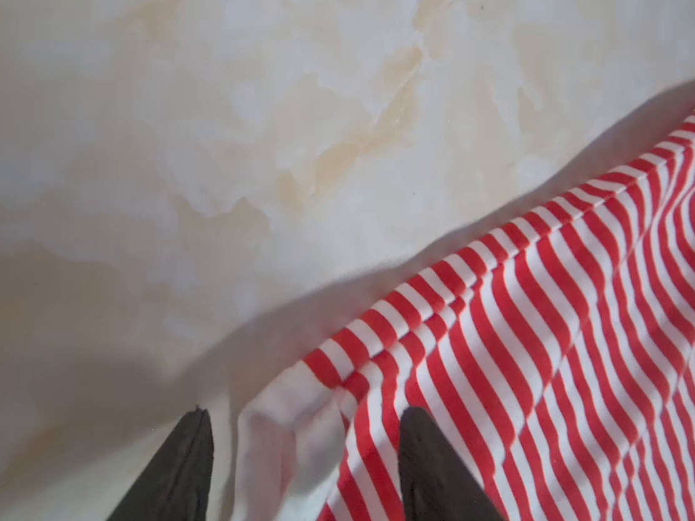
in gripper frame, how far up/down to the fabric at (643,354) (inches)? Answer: down: 1.2 inches
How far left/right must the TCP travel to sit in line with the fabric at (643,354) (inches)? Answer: right: 5.1 inches
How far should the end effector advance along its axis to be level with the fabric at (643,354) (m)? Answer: 0.054 metres
